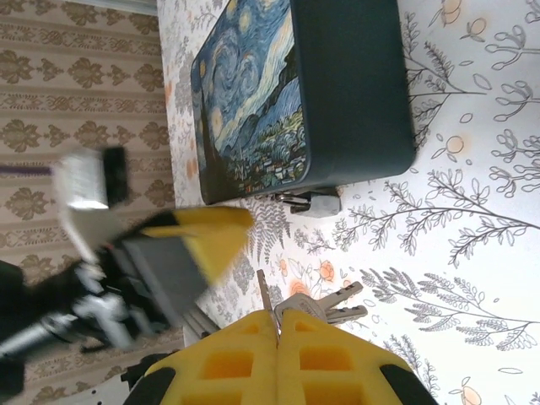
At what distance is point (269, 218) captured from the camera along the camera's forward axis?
354 millimetres

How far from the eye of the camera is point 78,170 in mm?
207

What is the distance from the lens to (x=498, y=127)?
14.9 centimetres

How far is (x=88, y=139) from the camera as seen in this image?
2.409 feet

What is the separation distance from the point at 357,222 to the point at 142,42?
0.778 m

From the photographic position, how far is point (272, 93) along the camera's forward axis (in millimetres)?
172

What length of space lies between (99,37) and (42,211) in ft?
1.342

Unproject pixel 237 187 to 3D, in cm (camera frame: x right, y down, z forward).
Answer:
(-2.4, -1.0, 22.4)

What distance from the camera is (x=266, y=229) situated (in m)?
0.365

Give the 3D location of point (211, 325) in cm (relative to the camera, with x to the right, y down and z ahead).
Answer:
(-11.2, 22.6, 60.4)

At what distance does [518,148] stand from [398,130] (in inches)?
2.23

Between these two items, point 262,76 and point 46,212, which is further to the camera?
point 46,212

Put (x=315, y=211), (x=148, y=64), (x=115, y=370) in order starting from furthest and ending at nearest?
(x=148, y=64) > (x=115, y=370) > (x=315, y=211)

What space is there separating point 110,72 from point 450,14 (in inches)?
30.72

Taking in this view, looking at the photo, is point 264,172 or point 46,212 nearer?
point 264,172

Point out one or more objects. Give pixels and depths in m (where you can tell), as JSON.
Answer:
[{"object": "padlock", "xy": [310, 202], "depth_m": 0.239}, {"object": "key", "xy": [264, 291]}]

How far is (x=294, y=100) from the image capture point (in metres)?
0.155

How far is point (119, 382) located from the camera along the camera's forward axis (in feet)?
1.472
